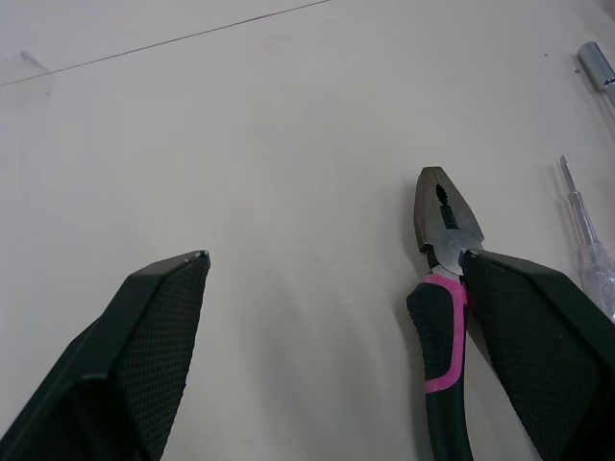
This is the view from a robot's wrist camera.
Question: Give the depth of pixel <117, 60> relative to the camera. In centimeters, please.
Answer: 25.3 cm

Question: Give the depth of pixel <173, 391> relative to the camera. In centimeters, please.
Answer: 7.8 cm

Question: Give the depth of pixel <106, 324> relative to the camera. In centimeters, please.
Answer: 6.3 cm

